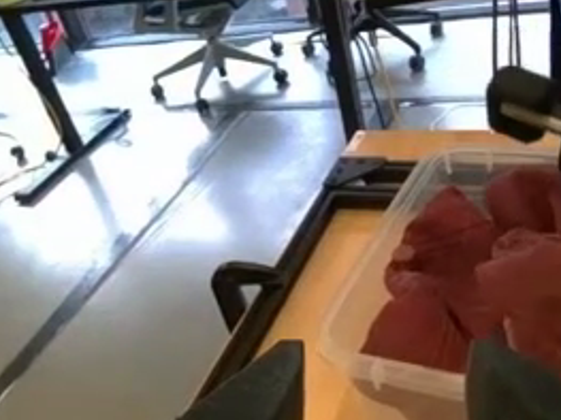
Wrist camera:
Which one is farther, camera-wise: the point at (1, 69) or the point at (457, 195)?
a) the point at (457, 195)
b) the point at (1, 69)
b) the point at (1, 69)
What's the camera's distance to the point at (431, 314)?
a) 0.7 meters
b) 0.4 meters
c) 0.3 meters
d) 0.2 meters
b) 0.4 meters
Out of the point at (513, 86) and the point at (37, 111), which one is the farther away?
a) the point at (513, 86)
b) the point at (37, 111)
b) the point at (37, 111)
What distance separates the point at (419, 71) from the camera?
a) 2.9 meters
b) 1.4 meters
a) 2.9 meters
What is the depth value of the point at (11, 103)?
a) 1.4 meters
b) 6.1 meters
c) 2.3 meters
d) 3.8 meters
d) 3.8 meters
